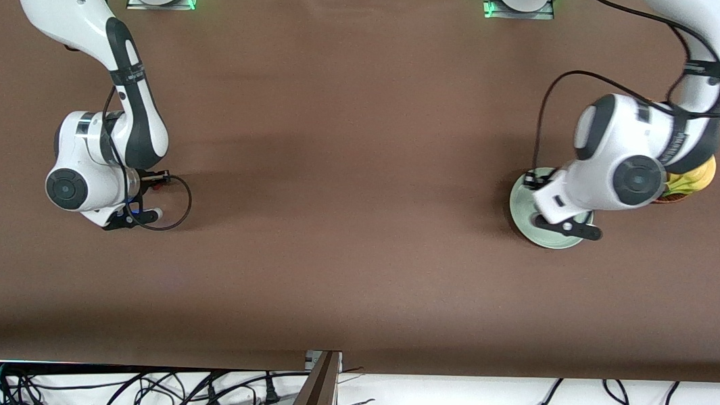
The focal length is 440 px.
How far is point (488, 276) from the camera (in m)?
1.02
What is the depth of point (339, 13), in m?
1.24
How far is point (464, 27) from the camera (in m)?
1.24
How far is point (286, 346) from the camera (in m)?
0.97
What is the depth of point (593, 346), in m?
0.97
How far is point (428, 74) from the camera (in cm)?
118.9
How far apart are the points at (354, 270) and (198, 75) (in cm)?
65.6
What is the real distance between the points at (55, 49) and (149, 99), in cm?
67.1
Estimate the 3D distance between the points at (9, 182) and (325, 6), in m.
0.93
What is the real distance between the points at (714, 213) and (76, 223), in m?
1.55
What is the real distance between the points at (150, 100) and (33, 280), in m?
0.59
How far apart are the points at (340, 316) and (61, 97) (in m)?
0.92
